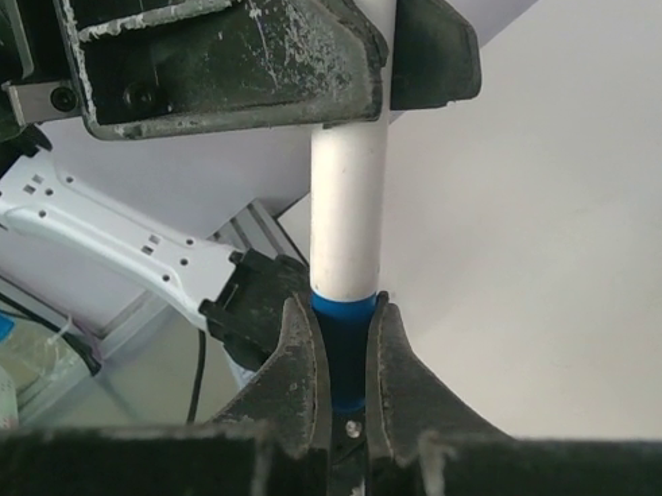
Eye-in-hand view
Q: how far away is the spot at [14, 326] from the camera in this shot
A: 73.4 centimeters
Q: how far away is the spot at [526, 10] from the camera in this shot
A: 74.2 centimeters
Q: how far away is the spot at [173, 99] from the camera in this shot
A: 13.9 centimeters
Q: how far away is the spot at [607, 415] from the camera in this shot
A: 40.1 centimeters
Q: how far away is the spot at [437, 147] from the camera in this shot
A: 67.1 centimeters
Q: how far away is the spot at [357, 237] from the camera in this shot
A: 12.0 centimeters
